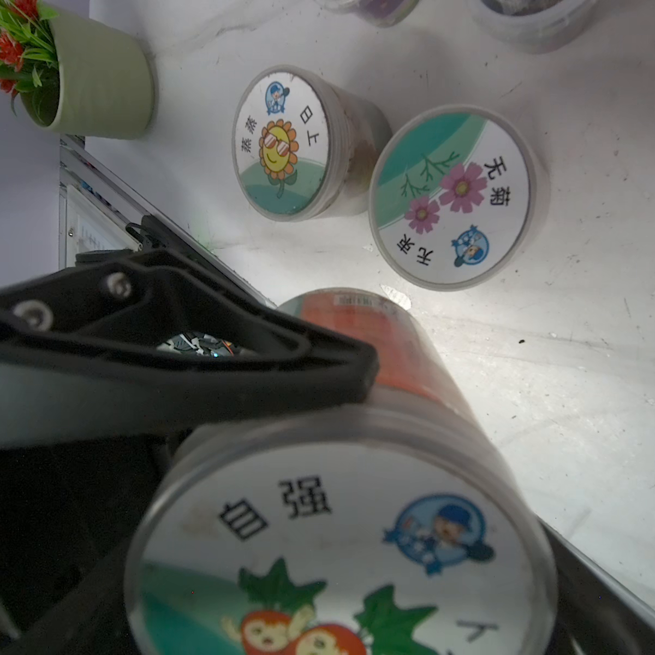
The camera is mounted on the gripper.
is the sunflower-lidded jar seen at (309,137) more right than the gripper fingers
No
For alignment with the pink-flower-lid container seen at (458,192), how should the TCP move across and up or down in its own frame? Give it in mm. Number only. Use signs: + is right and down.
+58, -60
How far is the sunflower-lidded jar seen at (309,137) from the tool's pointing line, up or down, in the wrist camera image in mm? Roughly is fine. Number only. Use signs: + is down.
-81
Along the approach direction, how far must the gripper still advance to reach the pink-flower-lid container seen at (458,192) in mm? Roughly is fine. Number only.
122
